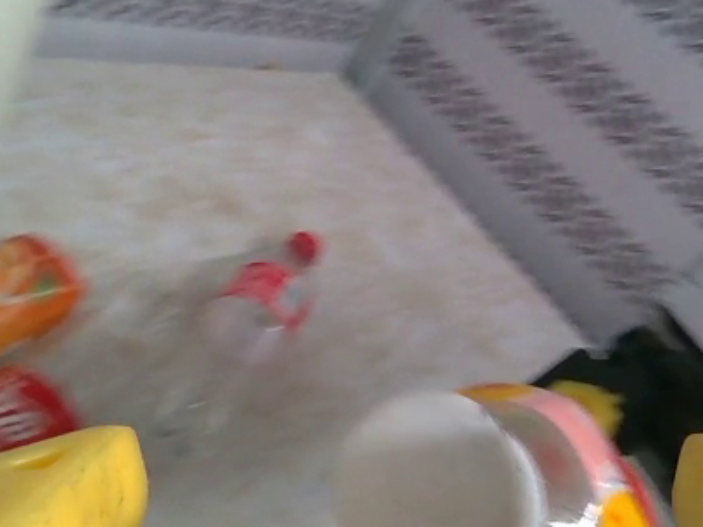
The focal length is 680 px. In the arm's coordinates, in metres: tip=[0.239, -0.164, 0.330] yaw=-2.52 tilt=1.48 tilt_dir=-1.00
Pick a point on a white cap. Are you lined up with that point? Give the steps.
White cap: at (443, 496)
Going straight down, the gripper lands at: (369, 508)
Error right in the picture ≈ 0.008 m
Error up in the picture ≈ 0.001 m
Picture right, in the arm's axes = (cos(yaw), sin(yaw)) = (cos(-2.52), sin(-2.52)) = (-0.813, -0.582)
Picture up, in the arm's axes = (-sin(yaw), cos(yaw)) = (0.582, -0.813)
Move = error right * picture right + error up * picture up = 0.008 * (-0.813, -0.582) + 0.001 * (0.582, -0.813) = (-0.006, -0.005) m
Goal = tip + move = (0.239, -0.164) + (-0.006, -0.005) = (0.233, -0.169) m
Distance to move = sqrt((-0.006)^2 + (-0.005)^2) = 0.008 m
Lined up (within 0.02 m)? 0.008 < 0.02, so yes
